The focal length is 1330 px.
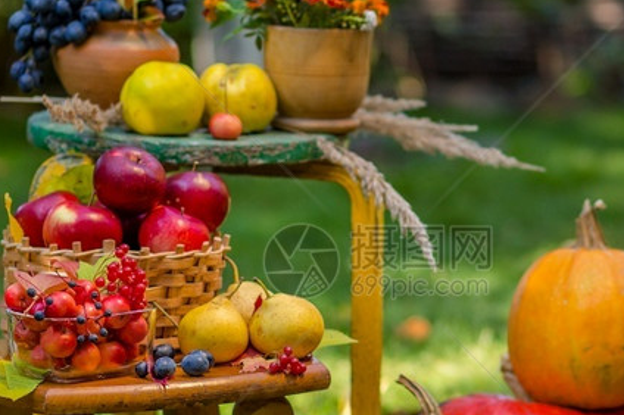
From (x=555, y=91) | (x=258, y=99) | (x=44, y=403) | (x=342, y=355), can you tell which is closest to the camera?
(x=44, y=403)

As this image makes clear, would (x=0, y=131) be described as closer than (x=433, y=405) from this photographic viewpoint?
No

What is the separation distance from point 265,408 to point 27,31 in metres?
0.99

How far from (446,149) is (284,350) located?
0.72 metres

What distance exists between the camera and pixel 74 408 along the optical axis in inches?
87.5

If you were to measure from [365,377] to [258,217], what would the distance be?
3.20 metres

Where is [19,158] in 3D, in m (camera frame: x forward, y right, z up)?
(6.90, -1.49, 0.25)

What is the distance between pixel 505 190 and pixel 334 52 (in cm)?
395

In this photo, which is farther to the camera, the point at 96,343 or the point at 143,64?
the point at 143,64

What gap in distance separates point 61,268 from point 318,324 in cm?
46

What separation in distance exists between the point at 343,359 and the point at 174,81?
5.84 feet

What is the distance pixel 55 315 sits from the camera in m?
2.21

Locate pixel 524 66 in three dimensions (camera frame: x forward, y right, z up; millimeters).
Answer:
(9026, 1441, 953)

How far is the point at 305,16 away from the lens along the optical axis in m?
2.83

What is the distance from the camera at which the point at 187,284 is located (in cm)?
243

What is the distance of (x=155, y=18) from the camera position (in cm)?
288

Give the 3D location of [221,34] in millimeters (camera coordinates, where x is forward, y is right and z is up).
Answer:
(7305, -488, 935)

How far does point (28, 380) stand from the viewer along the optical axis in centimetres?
226

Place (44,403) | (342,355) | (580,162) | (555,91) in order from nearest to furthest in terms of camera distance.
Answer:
(44,403)
(342,355)
(580,162)
(555,91)

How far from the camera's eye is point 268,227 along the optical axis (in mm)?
5764

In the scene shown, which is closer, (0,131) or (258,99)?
(258,99)

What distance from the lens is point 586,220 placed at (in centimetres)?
285

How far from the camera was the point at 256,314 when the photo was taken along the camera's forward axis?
95.4 inches
